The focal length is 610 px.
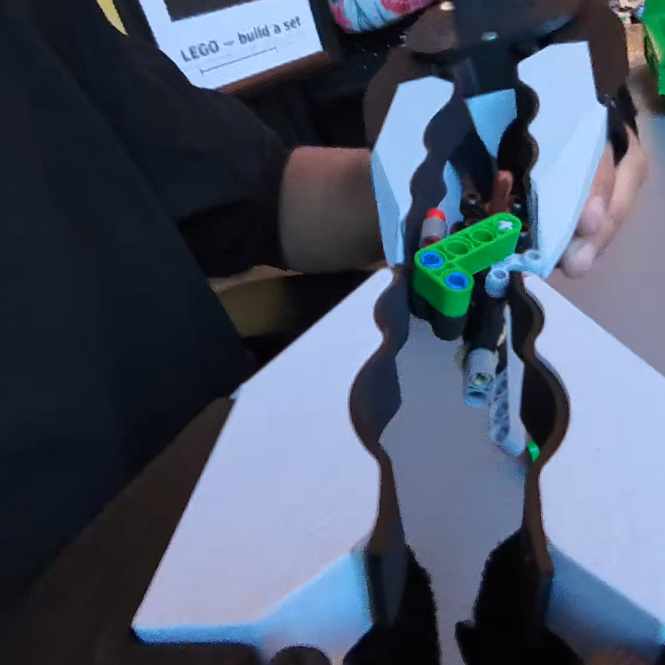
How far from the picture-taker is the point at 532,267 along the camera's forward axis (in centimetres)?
14.7

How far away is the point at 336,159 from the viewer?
469mm

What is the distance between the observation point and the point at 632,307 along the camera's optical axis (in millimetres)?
321

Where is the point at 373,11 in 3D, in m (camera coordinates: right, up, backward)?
(0.081, 0.527, -1.014)

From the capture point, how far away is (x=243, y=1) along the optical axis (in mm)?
681

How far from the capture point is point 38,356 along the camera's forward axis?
1.023 feet

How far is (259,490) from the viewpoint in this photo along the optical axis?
0.08 m

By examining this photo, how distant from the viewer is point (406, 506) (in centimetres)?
26.9

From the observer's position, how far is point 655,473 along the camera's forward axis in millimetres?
73

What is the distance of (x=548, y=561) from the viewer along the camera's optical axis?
66mm

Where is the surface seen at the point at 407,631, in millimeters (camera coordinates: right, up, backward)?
(30, -111, -221)

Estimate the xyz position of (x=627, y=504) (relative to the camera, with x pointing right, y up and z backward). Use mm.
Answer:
(37, -22, -69)
